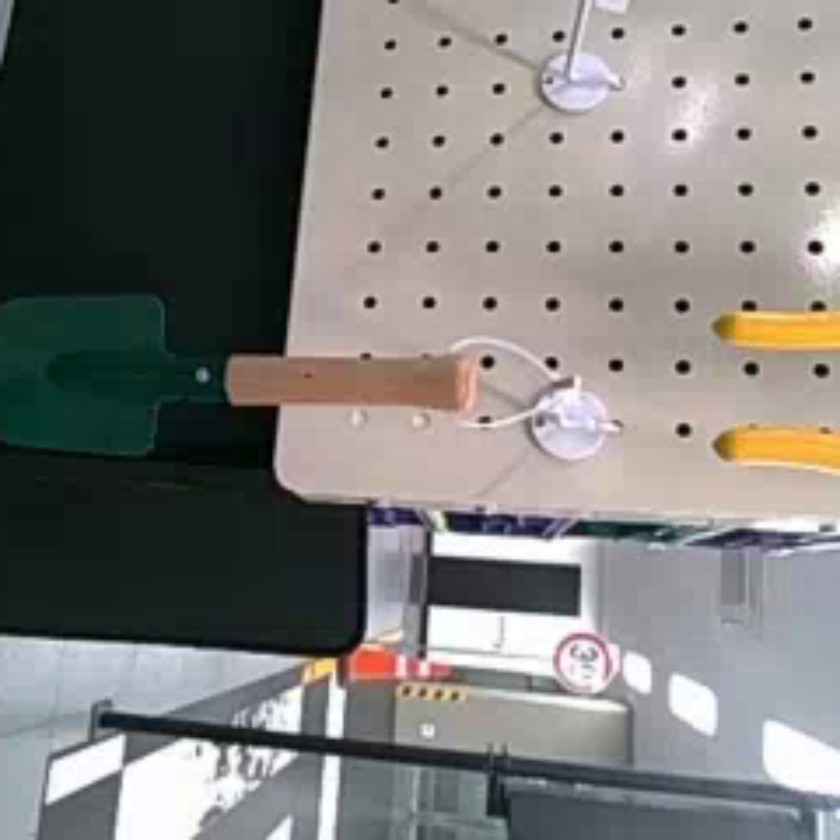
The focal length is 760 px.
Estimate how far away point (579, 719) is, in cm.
404.8
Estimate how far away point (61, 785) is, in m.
1.892
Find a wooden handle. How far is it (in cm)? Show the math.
Location: (414, 383)
Endpoints: (229, 385), (477, 385)
Apparent span = 477 − 229 = 248 px
True span ≈ 8.8 cm
Depth = focal length × true span / apparent span = 760 × 8.8 / 248 = 27.0 cm
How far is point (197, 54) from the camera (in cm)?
44.1
